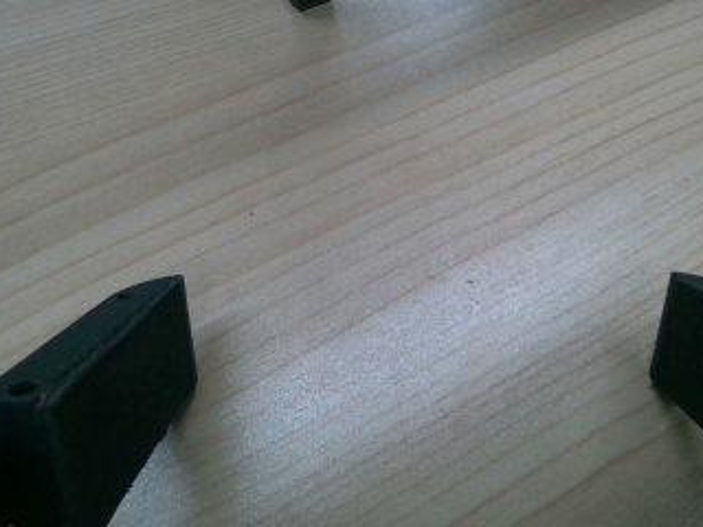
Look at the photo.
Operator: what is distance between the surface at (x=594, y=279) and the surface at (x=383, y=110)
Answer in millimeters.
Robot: My estimate is 91 mm.
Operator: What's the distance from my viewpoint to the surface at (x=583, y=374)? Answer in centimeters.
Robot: Depth: 12.7 cm.
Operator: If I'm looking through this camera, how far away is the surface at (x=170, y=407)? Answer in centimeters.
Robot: 9.1 cm, roughly.
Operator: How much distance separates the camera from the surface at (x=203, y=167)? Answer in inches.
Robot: 6.4 in from the camera.
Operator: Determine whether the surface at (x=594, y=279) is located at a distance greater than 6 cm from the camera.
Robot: yes
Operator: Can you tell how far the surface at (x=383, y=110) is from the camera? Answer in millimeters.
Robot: Roughly 171 mm from the viewpoint.
